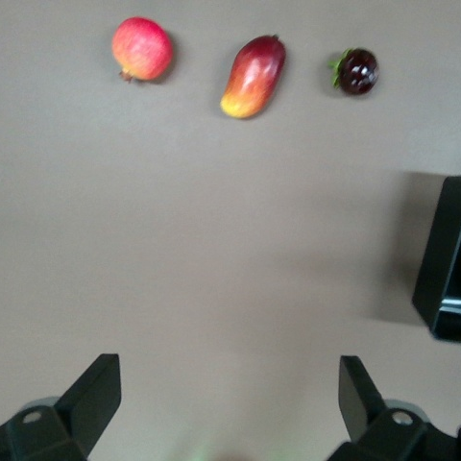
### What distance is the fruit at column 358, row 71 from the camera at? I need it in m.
0.503 m

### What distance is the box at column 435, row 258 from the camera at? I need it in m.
0.561 m

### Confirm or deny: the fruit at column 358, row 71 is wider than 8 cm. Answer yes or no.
no

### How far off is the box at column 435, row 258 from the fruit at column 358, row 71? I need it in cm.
29.6 cm

